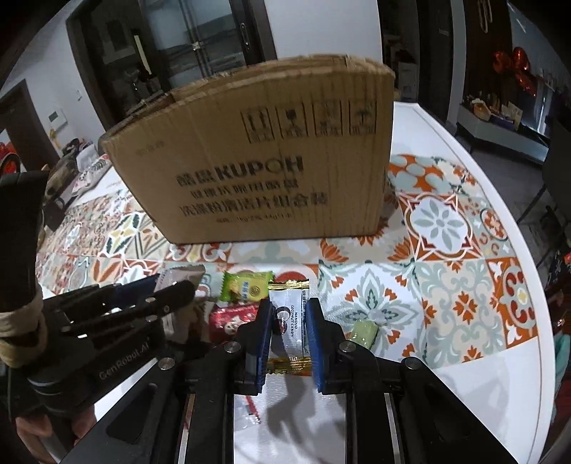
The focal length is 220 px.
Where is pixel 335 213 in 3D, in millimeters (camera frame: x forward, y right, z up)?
(182, 40, 28)

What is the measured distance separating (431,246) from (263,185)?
17.2 cm

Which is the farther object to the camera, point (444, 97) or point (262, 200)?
point (444, 97)

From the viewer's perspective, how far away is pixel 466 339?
0.129m

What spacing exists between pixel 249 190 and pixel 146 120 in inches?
3.93

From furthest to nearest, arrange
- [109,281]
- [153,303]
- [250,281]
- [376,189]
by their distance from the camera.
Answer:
[109,281] > [250,281] > [376,189] > [153,303]

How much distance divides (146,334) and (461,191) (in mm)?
349

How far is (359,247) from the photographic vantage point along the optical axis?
204 mm

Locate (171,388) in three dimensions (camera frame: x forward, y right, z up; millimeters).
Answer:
(54, -39, -47)

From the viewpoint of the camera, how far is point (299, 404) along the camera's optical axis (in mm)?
131

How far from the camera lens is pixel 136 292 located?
14.3 centimetres

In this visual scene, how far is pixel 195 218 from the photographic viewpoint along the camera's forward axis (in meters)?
0.199

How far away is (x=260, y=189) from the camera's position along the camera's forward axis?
165mm

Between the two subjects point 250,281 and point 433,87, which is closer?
point 250,281

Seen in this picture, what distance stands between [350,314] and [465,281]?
120 mm

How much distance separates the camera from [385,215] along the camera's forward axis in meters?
0.222

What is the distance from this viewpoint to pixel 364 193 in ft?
0.530
